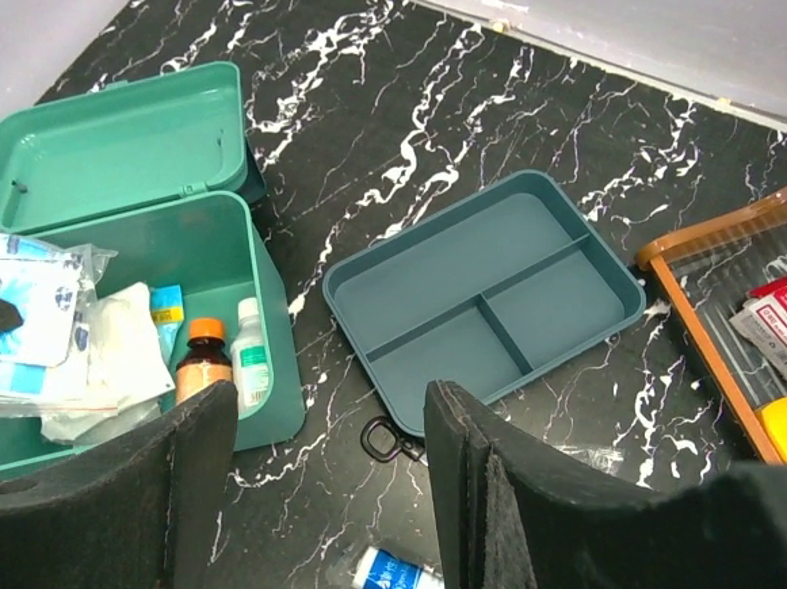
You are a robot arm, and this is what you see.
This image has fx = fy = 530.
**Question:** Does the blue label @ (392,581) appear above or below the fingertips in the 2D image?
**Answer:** Below.

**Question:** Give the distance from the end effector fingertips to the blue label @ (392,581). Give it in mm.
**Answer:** 251 millimeters.

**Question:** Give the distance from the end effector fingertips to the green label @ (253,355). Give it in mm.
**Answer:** 255 millimeters.

